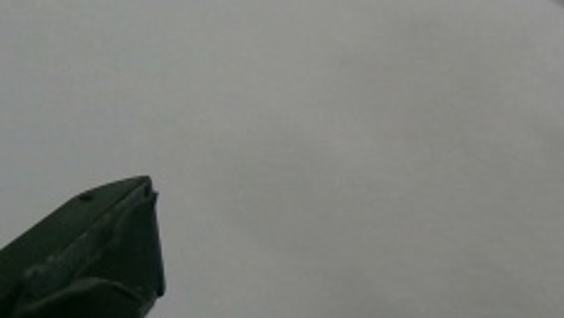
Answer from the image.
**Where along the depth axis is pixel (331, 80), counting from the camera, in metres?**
0.218 m

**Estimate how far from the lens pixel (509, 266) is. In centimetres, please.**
17.0 cm

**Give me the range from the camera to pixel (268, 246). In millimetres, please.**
190 mm

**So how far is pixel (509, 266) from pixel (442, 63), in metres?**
0.089 m

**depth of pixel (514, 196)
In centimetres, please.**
18.1 cm

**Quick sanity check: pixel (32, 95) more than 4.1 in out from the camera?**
yes

